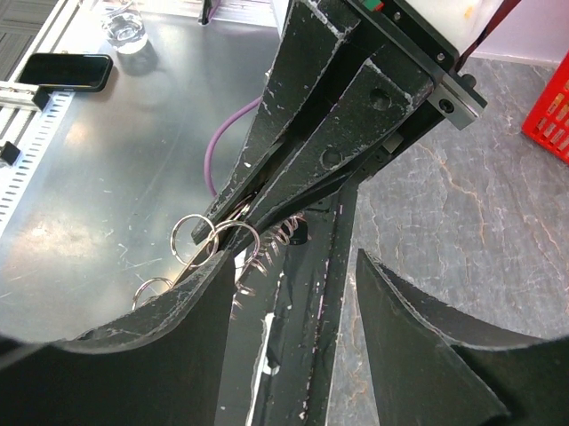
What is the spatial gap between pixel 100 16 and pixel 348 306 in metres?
0.64

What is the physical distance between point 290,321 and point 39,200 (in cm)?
41.4

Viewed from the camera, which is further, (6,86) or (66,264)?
(6,86)

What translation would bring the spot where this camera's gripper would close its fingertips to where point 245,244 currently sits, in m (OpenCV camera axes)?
(-0.022, -0.003, 0.027)

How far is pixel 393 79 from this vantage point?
116 millimetres

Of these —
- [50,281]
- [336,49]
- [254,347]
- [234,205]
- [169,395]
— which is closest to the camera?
[169,395]

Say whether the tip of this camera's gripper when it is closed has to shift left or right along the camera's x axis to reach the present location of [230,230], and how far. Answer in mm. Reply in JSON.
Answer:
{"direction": "left", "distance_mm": 28}

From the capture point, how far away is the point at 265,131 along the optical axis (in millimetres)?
154

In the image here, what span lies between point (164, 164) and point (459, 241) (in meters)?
0.45

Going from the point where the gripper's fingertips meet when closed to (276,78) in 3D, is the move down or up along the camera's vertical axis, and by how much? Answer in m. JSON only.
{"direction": "up", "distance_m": 0.068}

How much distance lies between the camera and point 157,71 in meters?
0.67

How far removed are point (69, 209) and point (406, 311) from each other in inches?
23.43

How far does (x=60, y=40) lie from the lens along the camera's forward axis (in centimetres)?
71.3

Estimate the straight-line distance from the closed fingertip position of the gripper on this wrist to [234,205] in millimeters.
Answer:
40

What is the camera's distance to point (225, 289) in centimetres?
13.1

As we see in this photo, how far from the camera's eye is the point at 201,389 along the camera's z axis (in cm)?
9.9

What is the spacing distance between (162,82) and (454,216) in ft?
1.71

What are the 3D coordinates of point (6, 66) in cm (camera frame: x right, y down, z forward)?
(-129.1, -68.5, 182.1)

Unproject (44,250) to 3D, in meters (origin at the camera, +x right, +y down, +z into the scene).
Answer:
(-0.336, 0.053, 0.547)

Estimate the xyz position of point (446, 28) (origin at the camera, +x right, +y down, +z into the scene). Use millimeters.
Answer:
(52, -59, 119)

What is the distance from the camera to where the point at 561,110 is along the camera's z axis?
1.657ft

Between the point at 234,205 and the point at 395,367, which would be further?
the point at 234,205

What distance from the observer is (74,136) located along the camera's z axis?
62.5cm

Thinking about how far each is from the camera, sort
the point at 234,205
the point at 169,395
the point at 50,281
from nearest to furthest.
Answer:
the point at 169,395
the point at 234,205
the point at 50,281

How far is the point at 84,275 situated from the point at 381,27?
20.89 inches

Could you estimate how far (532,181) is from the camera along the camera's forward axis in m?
0.56
